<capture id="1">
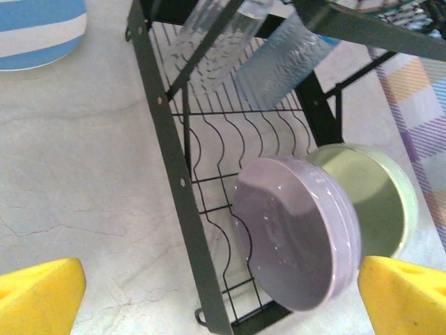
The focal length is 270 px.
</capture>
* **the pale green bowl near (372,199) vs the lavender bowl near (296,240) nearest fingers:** lavender bowl
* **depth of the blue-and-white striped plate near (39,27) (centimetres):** 30.8
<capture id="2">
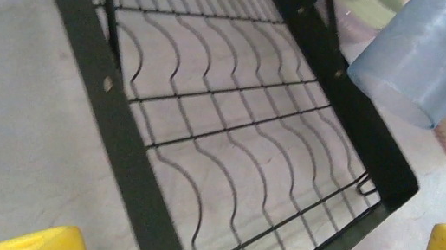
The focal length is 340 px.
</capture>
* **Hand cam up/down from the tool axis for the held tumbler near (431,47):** up
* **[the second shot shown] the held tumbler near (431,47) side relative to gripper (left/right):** right
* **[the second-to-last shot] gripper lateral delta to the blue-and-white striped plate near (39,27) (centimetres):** left 20.4
